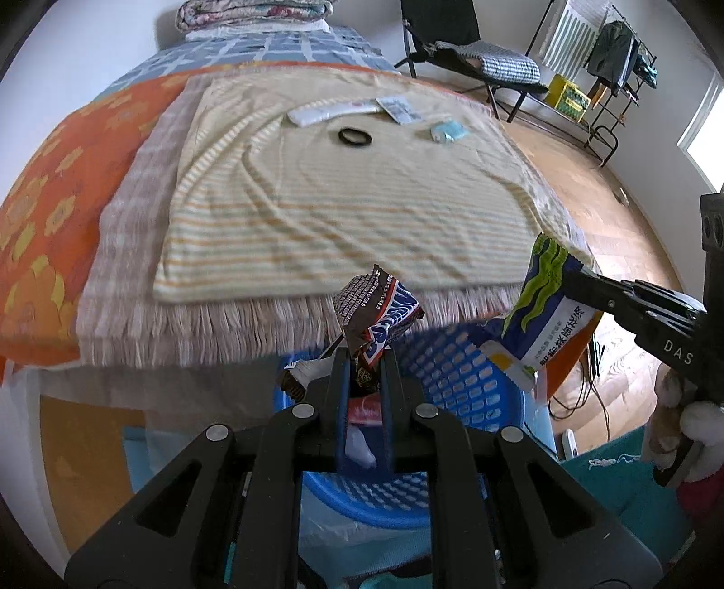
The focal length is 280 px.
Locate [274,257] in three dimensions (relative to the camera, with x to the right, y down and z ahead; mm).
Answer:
(-67, -21, 203)

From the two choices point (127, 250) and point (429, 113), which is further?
point (429, 113)

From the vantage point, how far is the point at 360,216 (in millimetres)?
241

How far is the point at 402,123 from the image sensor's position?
0.348 m

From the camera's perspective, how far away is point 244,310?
0.180 meters

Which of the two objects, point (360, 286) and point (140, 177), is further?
point (140, 177)

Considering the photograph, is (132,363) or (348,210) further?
(348,210)

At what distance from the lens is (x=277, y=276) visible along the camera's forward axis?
19.6cm

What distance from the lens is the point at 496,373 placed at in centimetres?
28.2

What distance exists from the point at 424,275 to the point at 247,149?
22.3 centimetres

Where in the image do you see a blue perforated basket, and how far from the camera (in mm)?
(457,376), 349 mm

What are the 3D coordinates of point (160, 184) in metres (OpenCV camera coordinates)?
(-0.205, -0.103, 0.214)

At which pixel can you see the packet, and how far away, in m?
(541, 313), 0.164 m

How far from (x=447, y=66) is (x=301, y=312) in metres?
1.187

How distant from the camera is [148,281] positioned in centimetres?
17.0

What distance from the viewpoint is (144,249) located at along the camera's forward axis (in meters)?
0.181

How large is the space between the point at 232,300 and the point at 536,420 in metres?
0.631

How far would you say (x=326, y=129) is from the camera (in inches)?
11.85

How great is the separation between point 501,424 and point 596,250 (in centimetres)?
118.6
